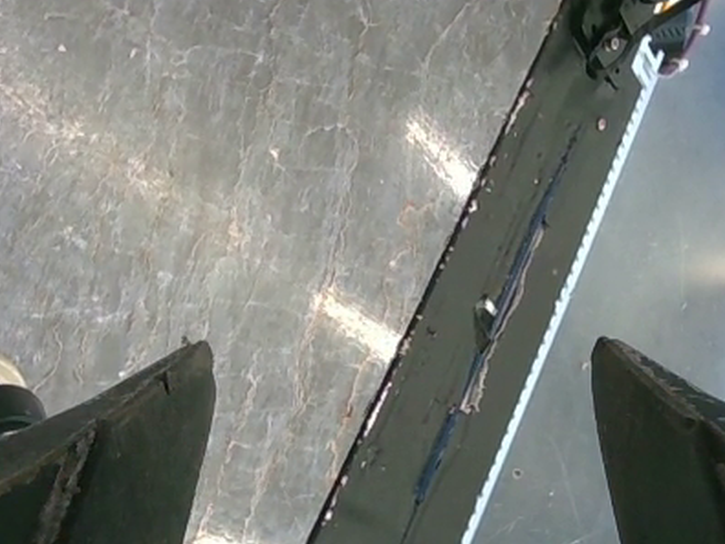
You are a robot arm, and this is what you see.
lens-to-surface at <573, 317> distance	50.1 centimeters
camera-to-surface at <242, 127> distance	31.2 centimeters
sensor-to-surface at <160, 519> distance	12.0 centimeters
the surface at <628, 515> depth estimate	12.1 centimeters
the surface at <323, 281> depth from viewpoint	35.1 centimeters
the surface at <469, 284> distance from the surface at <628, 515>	30.5 centimeters
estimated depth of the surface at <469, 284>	42.4 centimeters
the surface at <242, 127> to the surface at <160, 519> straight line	21.8 centimeters
